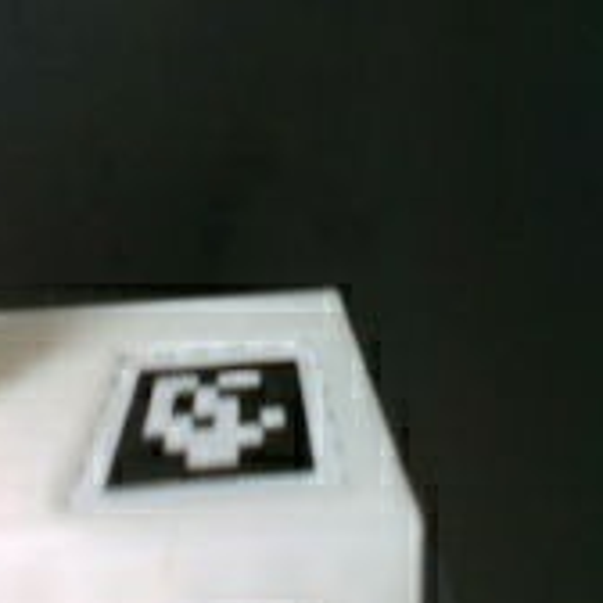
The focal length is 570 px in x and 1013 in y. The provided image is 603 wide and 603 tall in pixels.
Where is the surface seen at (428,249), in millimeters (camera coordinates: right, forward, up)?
(32, 143, 7)

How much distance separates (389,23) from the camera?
0.133 metres

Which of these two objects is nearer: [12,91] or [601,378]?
[12,91]

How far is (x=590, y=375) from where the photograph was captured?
15.3 cm

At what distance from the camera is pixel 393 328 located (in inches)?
5.69

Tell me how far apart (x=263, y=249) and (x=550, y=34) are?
0.074 metres

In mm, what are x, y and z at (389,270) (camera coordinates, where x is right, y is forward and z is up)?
(22, 142, 4)

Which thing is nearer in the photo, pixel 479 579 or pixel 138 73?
pixel 138 73

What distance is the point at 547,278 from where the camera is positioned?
14.8 centimetres

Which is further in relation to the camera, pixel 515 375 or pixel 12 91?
pixel 515 375

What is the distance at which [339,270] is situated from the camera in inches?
5.53

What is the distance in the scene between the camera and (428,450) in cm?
15.1

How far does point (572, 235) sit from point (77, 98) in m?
0.122

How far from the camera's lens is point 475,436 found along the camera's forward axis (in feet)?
0.499

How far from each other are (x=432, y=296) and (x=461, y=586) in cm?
4.8

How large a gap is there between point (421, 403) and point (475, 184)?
3.4 centimetres

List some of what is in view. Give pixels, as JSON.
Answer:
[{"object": "box", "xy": [80, 457]}]

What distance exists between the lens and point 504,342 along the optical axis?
0.489 feet
